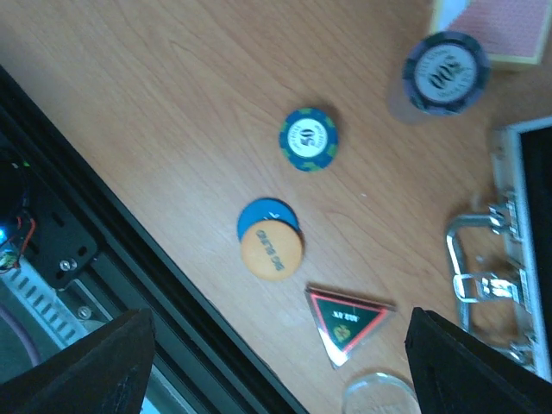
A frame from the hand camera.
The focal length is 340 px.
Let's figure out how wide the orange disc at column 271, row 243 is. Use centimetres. 4.7 centimetres
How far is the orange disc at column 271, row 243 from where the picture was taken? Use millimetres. 260 millimetres
